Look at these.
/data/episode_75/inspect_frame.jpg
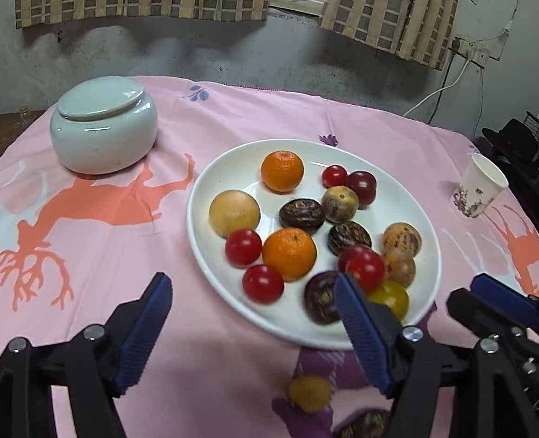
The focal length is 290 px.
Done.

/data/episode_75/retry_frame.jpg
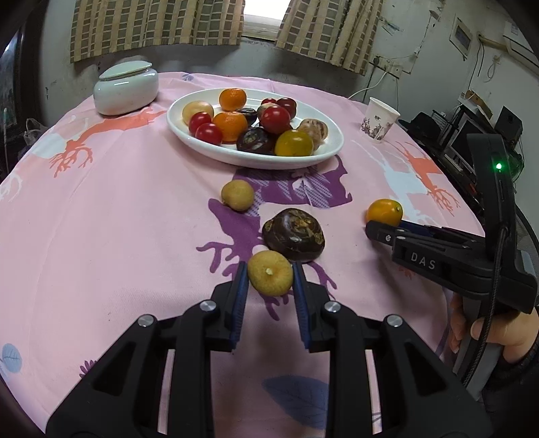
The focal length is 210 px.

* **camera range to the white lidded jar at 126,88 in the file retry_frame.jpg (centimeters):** 24
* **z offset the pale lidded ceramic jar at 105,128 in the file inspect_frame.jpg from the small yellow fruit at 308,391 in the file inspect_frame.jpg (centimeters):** 8
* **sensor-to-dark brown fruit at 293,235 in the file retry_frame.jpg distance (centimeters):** 15
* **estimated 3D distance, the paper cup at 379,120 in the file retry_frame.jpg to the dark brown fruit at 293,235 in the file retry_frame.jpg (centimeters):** 34
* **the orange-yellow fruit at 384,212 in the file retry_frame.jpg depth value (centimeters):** 19
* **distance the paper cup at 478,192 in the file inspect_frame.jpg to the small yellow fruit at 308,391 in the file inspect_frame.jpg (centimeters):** 34
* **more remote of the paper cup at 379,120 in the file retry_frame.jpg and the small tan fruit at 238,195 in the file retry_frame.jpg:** paper cup
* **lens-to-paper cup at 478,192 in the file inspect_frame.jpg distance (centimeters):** 32
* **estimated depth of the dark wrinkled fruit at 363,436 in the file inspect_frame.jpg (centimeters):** 14
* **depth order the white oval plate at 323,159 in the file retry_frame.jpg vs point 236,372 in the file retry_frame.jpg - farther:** white oval plate at 323,159 in the file retry_frame.jpg
